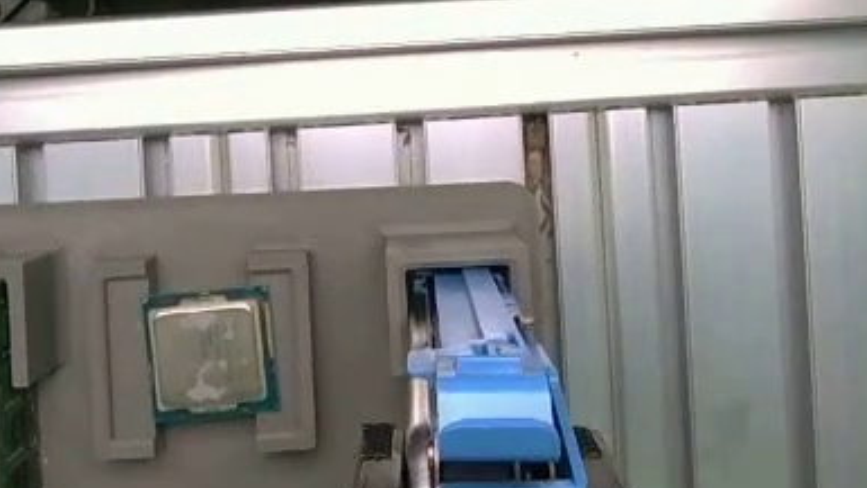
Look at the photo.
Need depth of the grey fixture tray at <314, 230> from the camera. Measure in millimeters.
About 274 millimeters.
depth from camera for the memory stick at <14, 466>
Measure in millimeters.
About 256 millimeters.
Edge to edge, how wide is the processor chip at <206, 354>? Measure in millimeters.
About 36 millimeters.
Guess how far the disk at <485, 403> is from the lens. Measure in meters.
About 0.136 meters.
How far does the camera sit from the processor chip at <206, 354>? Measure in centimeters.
About 26.1 centimeters.
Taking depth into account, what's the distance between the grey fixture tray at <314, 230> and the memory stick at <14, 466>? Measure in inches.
About 4.3 inches.
